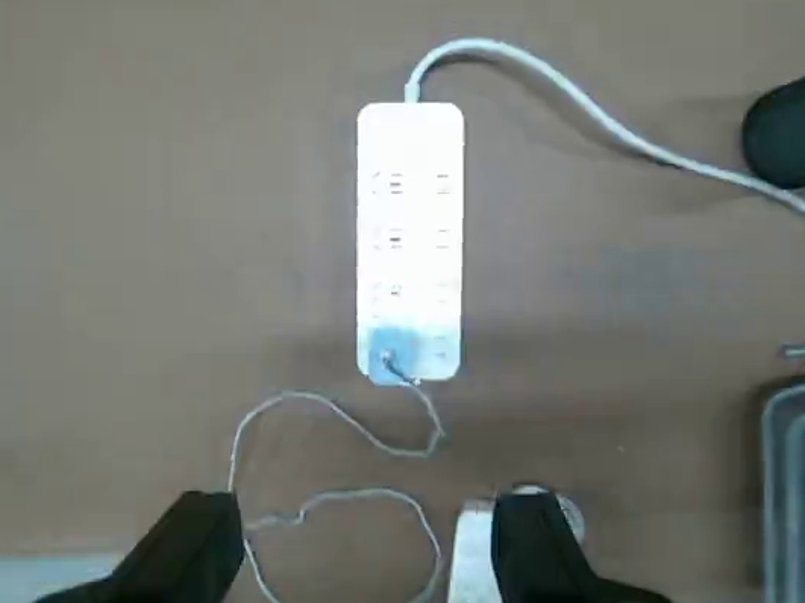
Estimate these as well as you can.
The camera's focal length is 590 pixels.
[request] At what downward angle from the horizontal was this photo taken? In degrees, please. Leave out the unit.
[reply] 85
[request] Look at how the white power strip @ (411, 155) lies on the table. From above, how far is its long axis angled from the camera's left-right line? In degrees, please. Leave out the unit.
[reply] 90
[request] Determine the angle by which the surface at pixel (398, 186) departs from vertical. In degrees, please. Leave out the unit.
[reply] 88
